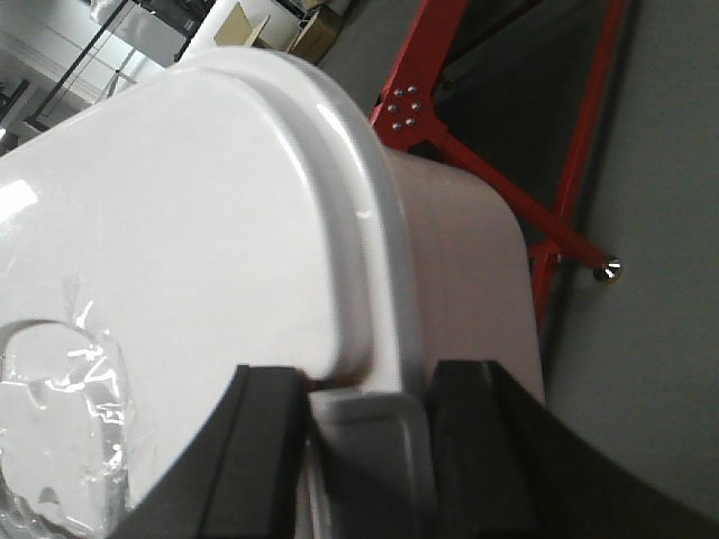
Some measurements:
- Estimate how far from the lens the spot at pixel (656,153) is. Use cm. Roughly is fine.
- 107 centimeters
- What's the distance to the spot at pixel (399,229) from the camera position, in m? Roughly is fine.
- 0.11 meters
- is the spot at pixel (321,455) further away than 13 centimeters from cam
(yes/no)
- No
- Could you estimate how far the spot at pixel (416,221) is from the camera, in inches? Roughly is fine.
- 5 inches
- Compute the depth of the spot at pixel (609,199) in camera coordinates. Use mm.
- 1083 millimeters
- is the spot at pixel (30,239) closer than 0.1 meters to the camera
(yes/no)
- No
